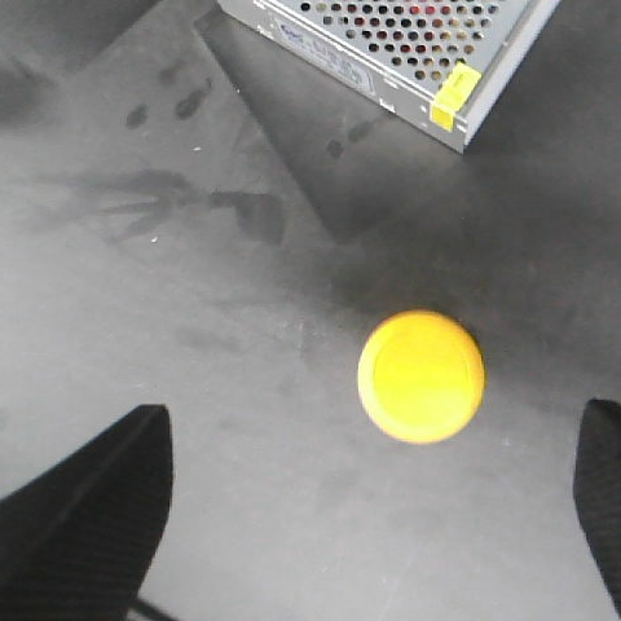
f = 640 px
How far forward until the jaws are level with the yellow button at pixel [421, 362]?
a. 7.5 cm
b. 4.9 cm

a

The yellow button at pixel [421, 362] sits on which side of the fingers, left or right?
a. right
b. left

a

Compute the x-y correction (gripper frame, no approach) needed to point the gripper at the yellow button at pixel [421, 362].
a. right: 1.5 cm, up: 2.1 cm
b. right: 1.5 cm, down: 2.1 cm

b

